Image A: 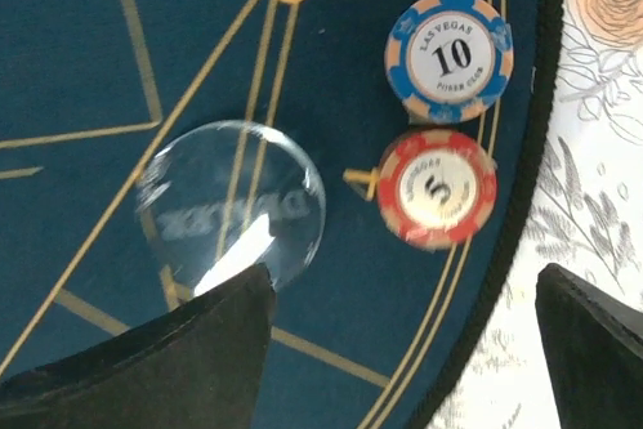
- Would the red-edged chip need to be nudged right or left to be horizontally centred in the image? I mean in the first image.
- Left.
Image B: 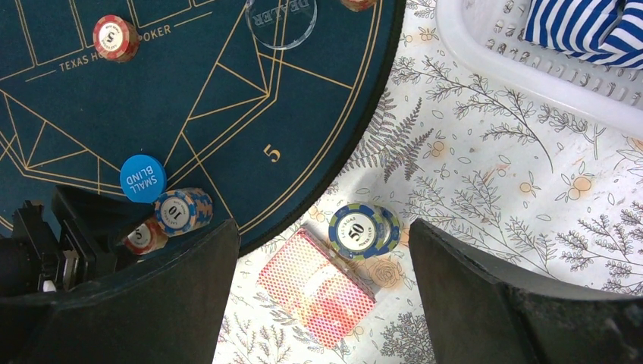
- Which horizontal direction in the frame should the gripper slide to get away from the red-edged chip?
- Right.
